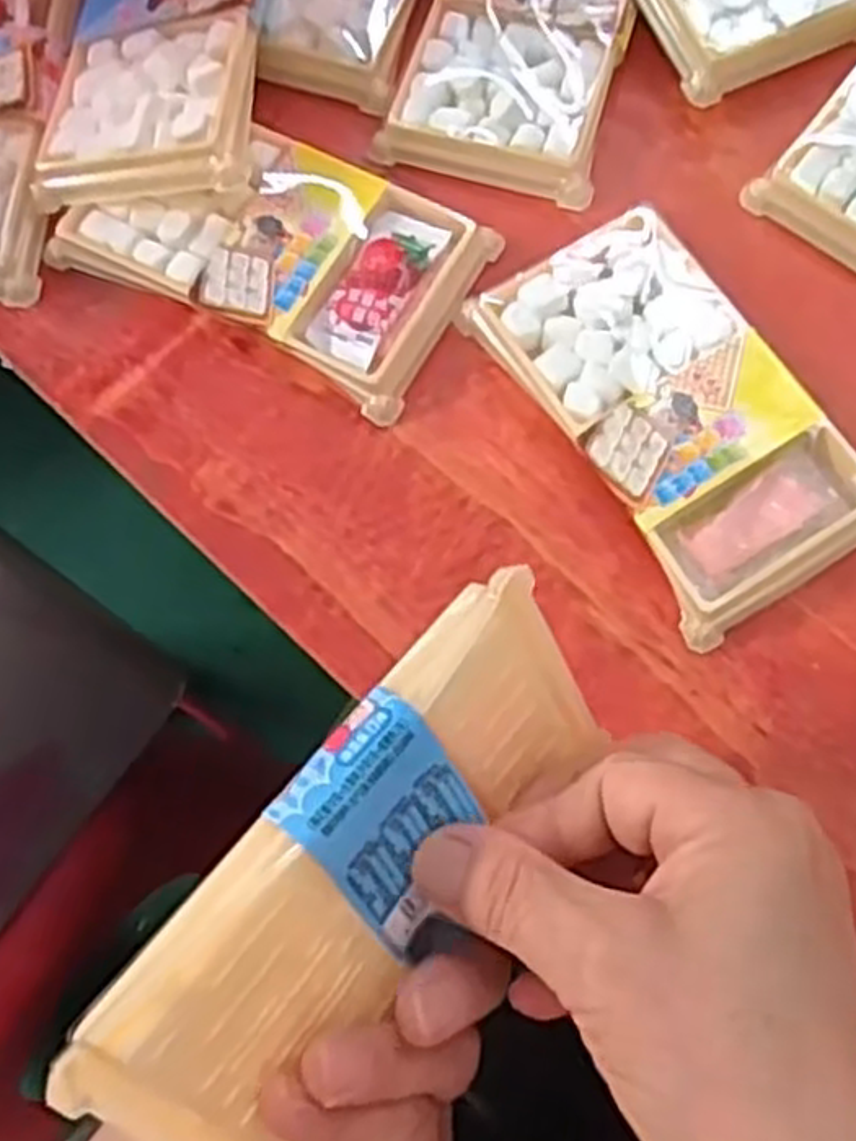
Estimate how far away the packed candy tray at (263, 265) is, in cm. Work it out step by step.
Endpoints: (69, 210), (415, 378)
Physical size ≈ 13.0 cm
Size in pixels = √((415 − 69)² + (378 − 210)²) = 385 px
Focal length ≈ 1100 px
Distance from the camera = focal length × physical size ÷ size in pixels = 1100 × 13.0 ÷ 385 = 37.1 cm
